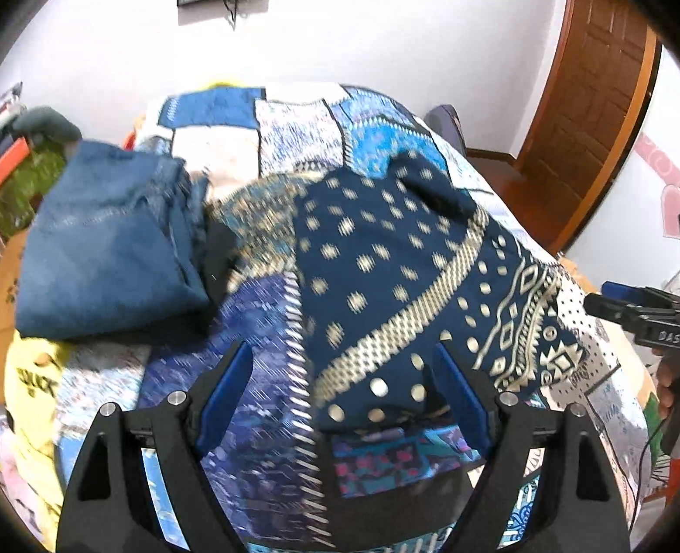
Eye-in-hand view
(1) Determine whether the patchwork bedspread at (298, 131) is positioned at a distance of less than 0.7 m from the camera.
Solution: yes
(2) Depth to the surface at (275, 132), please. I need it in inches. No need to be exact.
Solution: 19 in
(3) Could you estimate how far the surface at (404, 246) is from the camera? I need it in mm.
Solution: 188 mm
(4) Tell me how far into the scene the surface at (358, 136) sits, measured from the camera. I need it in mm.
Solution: 435 mm
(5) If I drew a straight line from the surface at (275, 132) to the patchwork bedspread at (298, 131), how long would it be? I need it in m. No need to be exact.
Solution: 0.05 m
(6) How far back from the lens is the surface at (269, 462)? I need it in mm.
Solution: 148 mm
